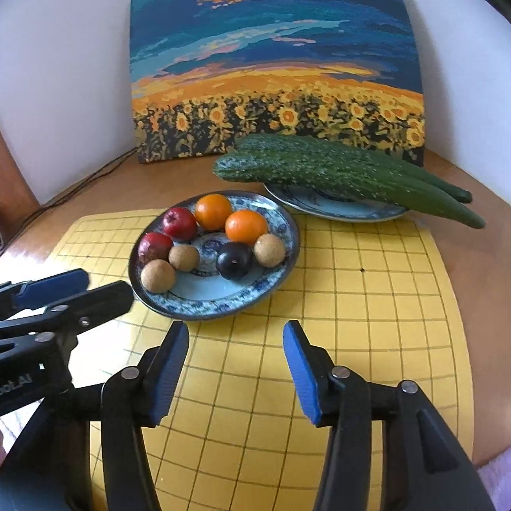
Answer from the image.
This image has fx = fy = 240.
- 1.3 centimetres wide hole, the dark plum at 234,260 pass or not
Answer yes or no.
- no
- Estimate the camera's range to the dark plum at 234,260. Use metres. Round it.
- ~0.17 metres
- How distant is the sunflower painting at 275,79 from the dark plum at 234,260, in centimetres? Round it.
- ~30 centimetres
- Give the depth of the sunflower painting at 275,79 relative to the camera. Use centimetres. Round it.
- ~28 centimetres
